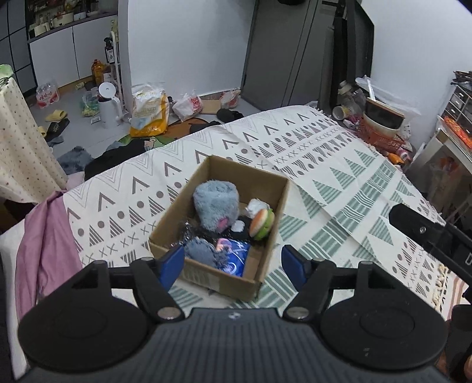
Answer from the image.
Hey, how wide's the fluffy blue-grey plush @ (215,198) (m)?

0.068m or so.

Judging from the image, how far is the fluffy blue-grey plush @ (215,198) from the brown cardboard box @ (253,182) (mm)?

About 86mm.

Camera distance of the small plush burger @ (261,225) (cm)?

About 33.1cm.

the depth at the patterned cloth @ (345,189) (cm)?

Estimated at 48.6cm.

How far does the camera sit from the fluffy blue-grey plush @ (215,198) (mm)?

About 333mm.

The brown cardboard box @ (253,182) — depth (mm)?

It's about 386mm away.

